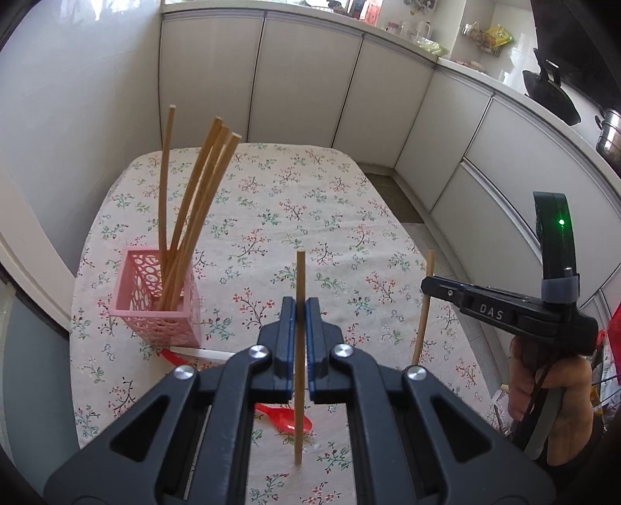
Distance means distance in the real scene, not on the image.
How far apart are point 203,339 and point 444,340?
348 millimetres

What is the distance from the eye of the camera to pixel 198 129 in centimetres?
85.7

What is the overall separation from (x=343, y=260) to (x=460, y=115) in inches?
34.34

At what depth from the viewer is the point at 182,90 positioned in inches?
27.99

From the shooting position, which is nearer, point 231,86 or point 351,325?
point 351,325

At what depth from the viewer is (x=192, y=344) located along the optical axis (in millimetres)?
232

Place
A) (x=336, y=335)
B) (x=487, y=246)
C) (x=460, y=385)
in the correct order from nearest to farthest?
(x=336, y=335) → (x=460, y=385) → (x=487, y=246)

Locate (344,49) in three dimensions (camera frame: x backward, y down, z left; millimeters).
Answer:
(-697, -768, -177)

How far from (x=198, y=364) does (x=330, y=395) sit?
0.229 m

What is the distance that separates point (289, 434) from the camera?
0.196 m

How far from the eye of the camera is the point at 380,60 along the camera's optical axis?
0.739 m

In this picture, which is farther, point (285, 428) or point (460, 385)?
point (460, 385)

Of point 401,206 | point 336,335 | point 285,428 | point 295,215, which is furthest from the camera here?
point 401,206

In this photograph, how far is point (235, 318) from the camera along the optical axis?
277mm

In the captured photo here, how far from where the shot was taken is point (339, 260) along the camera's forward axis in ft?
1.211

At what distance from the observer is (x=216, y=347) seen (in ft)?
0.813

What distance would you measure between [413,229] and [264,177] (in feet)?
2.591

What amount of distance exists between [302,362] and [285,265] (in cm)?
24.3

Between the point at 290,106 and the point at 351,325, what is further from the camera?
the point at 290,106

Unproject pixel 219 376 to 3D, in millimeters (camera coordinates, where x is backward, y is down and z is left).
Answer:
(-61, 40, 24)

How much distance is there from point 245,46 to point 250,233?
762 mm

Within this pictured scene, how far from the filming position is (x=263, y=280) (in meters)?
0.322

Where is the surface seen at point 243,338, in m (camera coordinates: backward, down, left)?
(-0.263, 0.111, 0.066)
